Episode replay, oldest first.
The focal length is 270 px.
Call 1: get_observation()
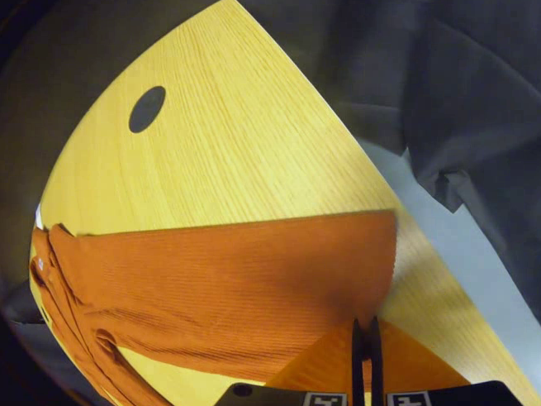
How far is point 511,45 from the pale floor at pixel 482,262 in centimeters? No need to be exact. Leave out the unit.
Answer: 74
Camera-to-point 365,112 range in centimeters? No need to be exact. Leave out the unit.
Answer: 63
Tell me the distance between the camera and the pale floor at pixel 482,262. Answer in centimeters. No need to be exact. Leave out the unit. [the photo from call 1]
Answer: 62
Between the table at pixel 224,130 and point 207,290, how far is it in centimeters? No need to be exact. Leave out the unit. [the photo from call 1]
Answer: 13
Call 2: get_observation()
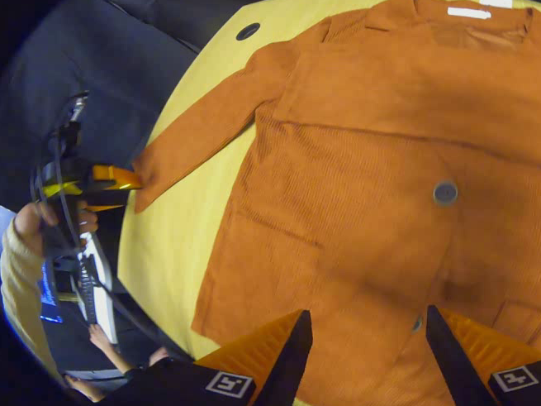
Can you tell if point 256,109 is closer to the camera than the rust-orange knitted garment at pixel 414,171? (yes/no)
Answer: No
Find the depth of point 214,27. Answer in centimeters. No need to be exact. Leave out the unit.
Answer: 60
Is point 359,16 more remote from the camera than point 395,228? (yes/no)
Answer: Yes
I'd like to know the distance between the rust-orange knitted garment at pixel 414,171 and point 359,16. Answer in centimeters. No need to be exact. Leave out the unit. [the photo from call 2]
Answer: 28
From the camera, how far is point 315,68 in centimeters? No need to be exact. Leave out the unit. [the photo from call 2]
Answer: 28
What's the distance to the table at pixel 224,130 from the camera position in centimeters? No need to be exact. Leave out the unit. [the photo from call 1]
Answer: 20
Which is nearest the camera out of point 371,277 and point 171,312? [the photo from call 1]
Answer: point 371,277
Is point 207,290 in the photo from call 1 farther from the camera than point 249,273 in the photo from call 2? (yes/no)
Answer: No
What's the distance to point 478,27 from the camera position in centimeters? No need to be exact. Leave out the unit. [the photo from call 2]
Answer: 18
